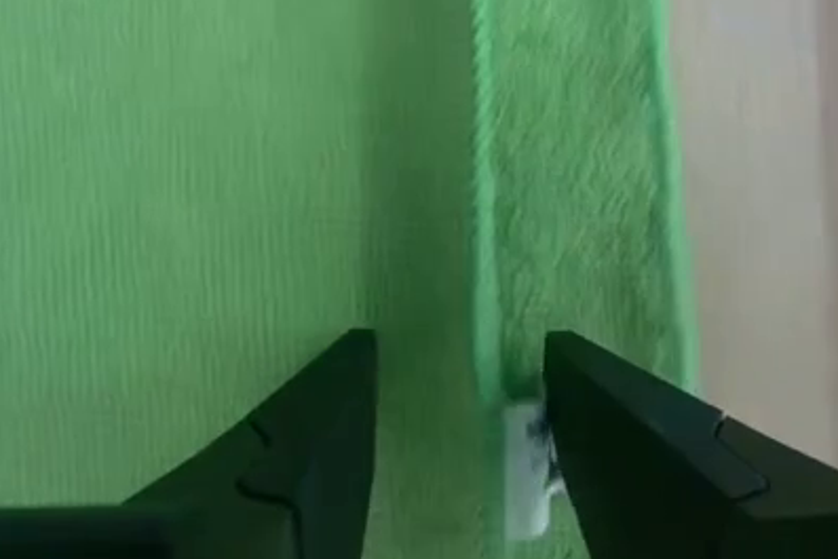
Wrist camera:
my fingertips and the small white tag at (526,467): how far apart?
0.8 inches

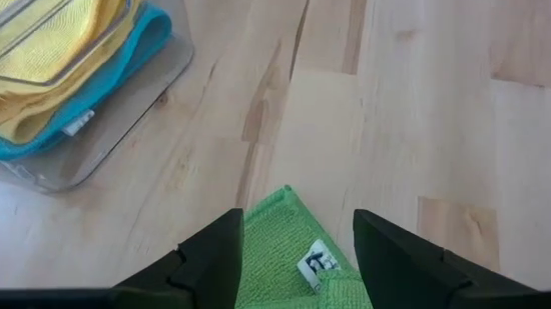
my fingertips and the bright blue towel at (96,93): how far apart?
6.7 inches

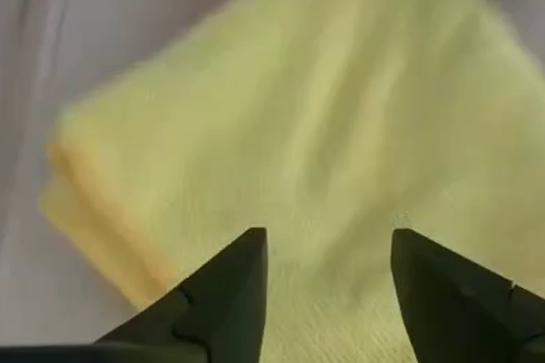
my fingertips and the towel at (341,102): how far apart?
2.4 inches

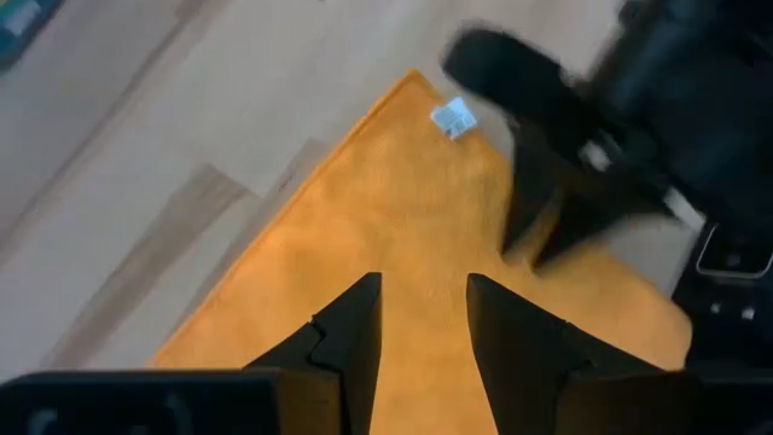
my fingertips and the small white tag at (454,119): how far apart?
7.1 inches

